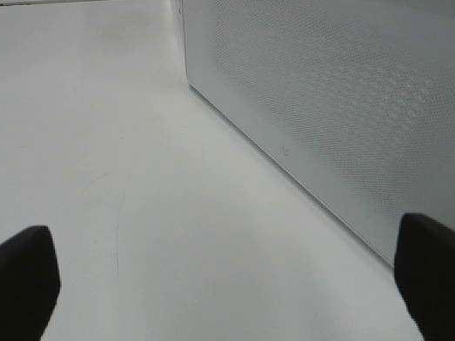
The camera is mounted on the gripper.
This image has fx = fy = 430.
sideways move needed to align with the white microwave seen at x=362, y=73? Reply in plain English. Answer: Close to 9.2 cm right.
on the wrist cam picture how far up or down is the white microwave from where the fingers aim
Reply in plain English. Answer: Around 2.1 cm up, I think.
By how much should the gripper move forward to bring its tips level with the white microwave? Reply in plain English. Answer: 18.5 cm more.
